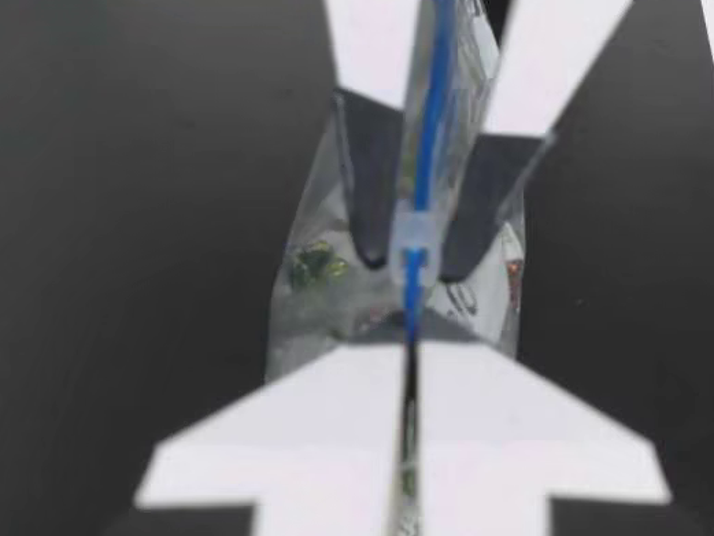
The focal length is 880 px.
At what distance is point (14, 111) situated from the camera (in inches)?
15.00

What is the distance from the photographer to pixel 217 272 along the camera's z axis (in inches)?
12.81

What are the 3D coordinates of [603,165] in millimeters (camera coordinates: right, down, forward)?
(105, -44, 370)

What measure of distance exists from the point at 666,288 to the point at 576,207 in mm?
50

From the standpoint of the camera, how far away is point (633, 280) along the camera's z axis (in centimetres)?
32.8

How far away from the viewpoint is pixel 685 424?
287 mm

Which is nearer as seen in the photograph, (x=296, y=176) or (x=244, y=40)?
(x=296, y=176)

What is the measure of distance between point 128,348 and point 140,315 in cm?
1.4

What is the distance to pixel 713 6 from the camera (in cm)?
45.2

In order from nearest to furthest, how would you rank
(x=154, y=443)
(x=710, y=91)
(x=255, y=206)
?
(x=154, y=443)
(x=255, y=206)
(x=710, y=91)

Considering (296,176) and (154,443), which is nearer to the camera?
(154,443)

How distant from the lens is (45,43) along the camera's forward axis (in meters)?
0.413

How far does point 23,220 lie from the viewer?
1.117 ft

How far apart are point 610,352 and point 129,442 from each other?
0.543ft

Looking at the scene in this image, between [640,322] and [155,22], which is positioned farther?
[155,22]

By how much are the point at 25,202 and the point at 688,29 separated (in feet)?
1.066

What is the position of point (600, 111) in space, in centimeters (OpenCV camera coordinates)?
(11.0, -7.1, 39.3)

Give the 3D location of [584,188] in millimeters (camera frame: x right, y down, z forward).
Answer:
(94, -33, 360)

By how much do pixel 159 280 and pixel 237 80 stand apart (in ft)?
0.392

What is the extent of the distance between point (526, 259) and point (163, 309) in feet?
0.446

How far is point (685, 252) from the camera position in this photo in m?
0.338

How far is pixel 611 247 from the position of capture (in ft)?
1.111

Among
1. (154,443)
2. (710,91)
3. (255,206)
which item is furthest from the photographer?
(710,91)
